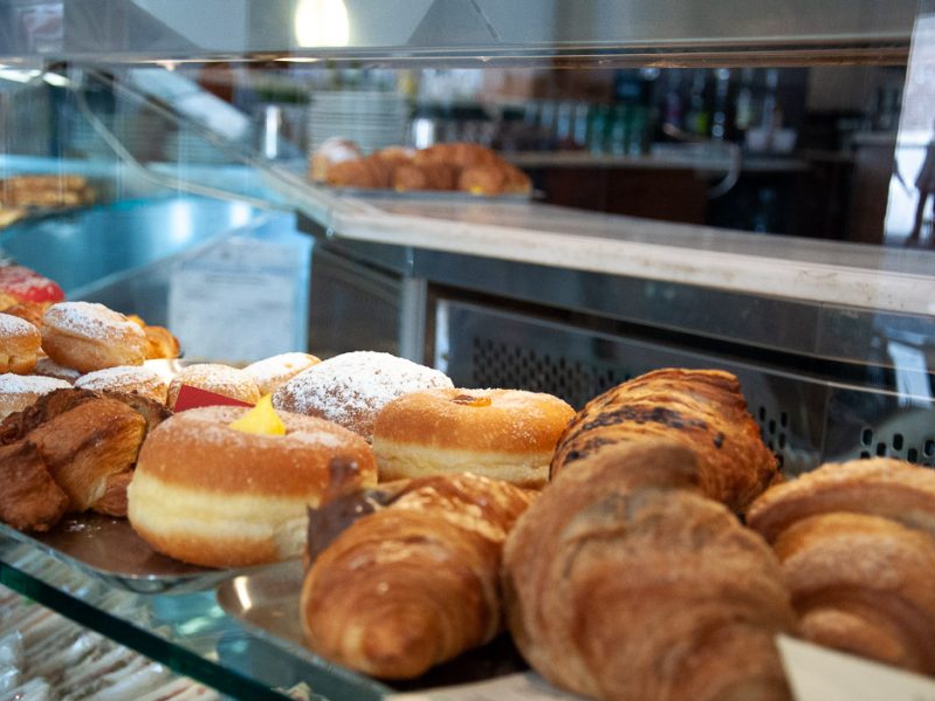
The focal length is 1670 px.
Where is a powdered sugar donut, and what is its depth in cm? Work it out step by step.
Pixel: (471, 434)
Opposite edges: (375, 437), (562, 432)
Size in pixels = √((562 − 375)² + (437 − 432)²) = 187 px
Actual size ≈ 8.5 cm
Depth = focal length × actual size / size in pixels = 1670 × 8.5 / 187 = 75.9 cm
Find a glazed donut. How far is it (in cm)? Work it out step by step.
Pixel: (235, 486)
Opposite edges: (130, 507), (373, 456)
Size in pixels = √((373 − 130)² + (507 − 456)²) = 248 px
Actual size ≈ 10.4 cm
Depth = focal length × actual size / size in pixels = 1670 × 10.4 / 248 = 70.0 cm
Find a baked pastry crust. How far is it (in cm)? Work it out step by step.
Pixel: (683, 424)
Opposite edges: (583, 409), (774, 456)
Size in pixels = √((774 − 583)² + (456 − 409)²) = 197 px
Actual size ≈ 8.3 cm
Depth = focal length × actual size / size in pixels = 1670 × 8.3 / 197 = 70.4 cm
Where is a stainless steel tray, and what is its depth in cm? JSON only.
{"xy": [87, 541], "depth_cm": 73.4}
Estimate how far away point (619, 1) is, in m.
0.920
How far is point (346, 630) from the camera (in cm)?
59.3
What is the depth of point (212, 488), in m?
0.685
